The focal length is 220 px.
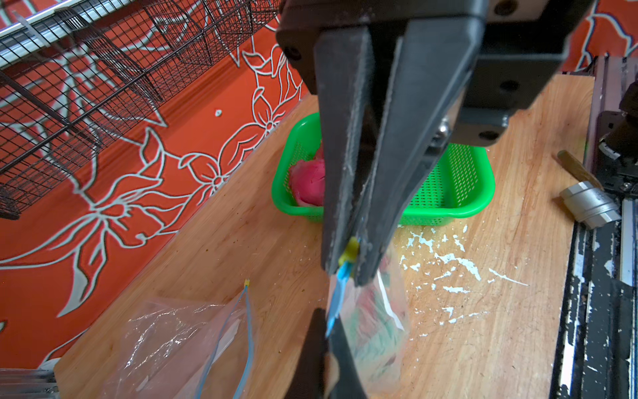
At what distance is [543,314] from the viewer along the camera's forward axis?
1.020 feet

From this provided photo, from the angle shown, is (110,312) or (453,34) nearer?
(453,34)

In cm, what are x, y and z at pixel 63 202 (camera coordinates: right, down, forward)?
(-46.0, 1.7, 39.5)

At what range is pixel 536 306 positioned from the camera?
1.042 feet

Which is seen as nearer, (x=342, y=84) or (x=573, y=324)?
(x=342, y=84)

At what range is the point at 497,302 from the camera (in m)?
0.331

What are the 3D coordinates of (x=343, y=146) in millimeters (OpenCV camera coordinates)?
(7, -15, 76)

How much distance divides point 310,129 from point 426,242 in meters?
0.349

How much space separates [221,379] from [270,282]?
6.03 inches

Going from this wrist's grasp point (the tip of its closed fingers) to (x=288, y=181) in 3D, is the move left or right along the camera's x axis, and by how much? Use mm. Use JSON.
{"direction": "left", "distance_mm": 70}

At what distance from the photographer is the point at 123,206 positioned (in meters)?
0.467

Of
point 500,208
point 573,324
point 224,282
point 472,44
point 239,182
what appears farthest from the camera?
point 239,182

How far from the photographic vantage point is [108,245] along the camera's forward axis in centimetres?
46.6

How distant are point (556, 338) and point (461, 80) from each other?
0.412 meters

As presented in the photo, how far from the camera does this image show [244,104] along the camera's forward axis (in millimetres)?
624

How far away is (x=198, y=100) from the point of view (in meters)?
0.525

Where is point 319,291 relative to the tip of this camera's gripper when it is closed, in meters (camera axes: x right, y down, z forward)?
(-0.006, 0.115, 0.305)

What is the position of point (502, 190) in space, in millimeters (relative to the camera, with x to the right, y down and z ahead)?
(339, -5, 423)

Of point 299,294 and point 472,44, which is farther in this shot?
point 299,294

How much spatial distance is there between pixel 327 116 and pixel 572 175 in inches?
22.04

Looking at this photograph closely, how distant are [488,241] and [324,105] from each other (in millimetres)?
425

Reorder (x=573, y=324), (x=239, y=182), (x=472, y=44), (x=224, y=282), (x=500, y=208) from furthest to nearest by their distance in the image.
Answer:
(x=239, y=182) → (x=224, y=282) → (x=500, y=208) → (x=573, y=324) → (x=472, y=44)

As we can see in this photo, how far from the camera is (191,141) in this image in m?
0.540

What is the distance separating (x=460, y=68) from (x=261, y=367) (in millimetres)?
439

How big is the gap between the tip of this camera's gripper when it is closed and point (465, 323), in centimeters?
33.6

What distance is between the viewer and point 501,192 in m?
0.421

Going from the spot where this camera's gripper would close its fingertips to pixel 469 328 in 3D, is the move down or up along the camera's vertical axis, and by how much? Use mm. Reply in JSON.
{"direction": "down", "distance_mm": 132}
